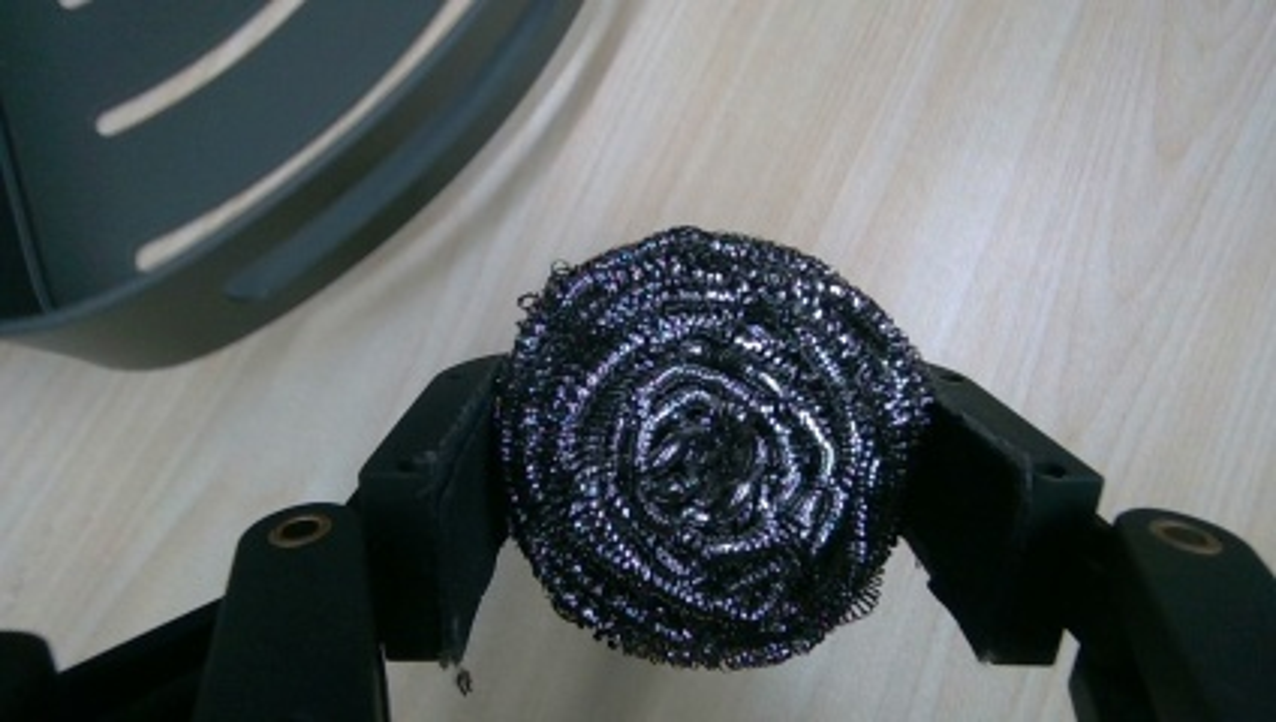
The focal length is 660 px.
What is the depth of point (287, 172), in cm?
17.2
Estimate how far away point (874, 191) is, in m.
0.175
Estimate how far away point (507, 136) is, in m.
0.175
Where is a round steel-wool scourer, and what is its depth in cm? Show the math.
Pixel: (714, 398)
Opposite edges: (646, 658), (755, 242)
Size in the image = √((755 − 646)² + (658 − 242)²) = 430 px
Actual size ≈ 5.5 cm
Depth = focal length × actual size ÷ size in the image = 660 × 5.5 ÷ 430 = 8.4 cm
